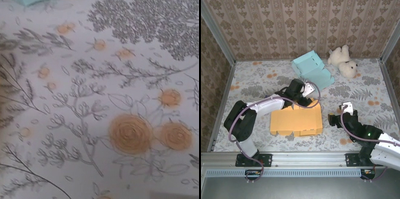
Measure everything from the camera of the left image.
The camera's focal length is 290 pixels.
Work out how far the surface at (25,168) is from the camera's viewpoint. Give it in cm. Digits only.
24.6

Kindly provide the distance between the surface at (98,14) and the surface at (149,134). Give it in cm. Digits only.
15.6

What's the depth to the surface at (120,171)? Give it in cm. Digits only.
25.1

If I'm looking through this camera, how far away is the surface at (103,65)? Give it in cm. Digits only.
30.2

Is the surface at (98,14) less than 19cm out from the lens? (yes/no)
No.

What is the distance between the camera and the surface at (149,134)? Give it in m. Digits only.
0.269

